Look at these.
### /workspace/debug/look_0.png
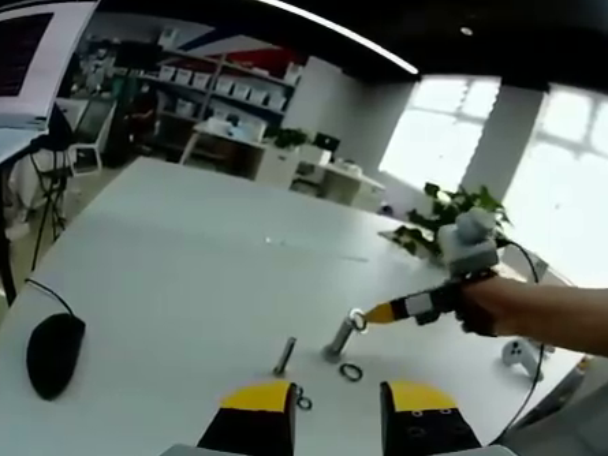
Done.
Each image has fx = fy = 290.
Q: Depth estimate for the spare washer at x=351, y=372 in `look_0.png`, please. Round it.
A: 0.36 m or so.
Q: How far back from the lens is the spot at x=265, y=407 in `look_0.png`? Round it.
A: 0.08 m from the camera.
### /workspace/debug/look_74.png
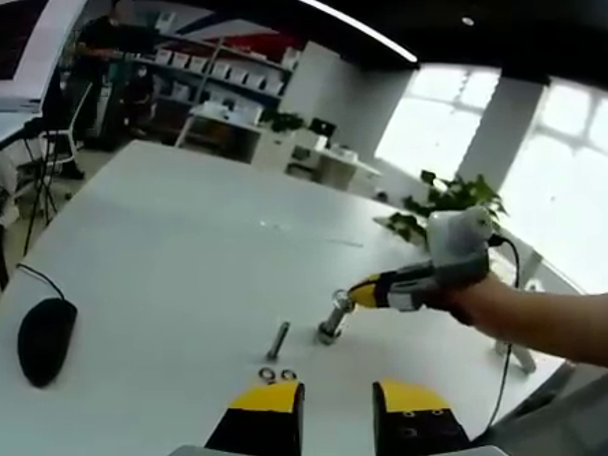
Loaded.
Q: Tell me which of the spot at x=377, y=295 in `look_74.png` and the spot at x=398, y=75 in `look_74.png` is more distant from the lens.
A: The spot at x=398, y=75 in `look_74.png`.
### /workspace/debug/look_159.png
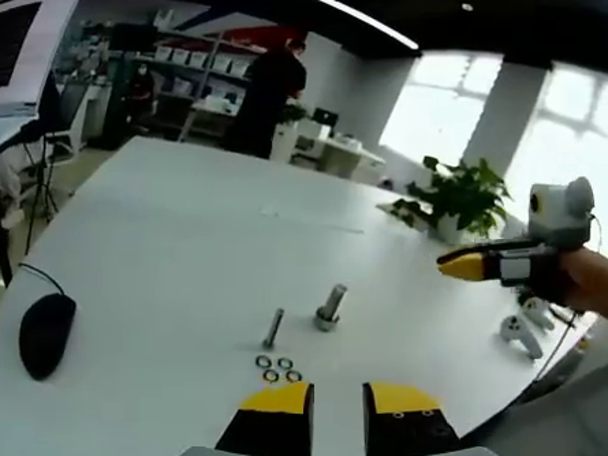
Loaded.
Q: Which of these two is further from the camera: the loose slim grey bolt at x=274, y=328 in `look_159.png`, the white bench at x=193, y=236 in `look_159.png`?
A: the white bench
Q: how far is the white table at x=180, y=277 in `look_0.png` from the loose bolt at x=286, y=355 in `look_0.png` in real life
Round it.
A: Around 0.23 m, point to point.
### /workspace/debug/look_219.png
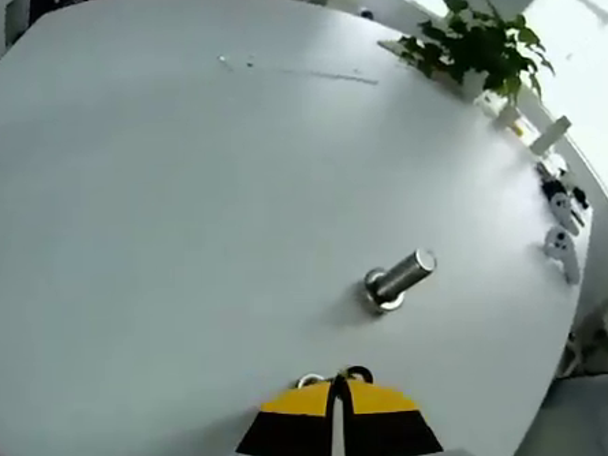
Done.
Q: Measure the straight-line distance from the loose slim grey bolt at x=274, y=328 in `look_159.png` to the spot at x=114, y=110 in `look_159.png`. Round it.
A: Straight line: 4.60 m.
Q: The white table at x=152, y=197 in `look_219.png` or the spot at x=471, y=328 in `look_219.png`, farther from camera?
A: The spot at x=471, y=328 in `look_219.png` is the more distant one.
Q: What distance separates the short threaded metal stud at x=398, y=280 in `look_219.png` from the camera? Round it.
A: It's roughly 0.19 m from the lens.
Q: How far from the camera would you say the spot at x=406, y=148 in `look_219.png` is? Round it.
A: Somewhere near 0.39 m.
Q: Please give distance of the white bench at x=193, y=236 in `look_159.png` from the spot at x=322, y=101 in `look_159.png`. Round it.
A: About 5.81 m.
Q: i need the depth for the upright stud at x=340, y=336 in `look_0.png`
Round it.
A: 0.37 m from the camera.
